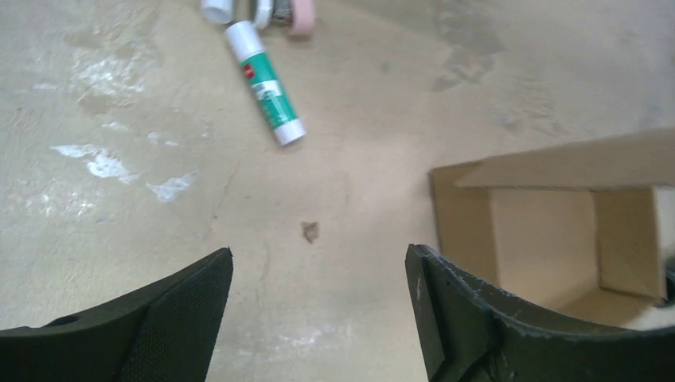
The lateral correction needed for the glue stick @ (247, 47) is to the left.
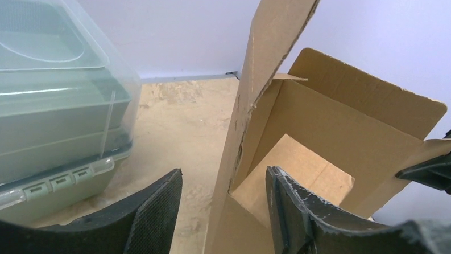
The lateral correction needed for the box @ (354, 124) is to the right.
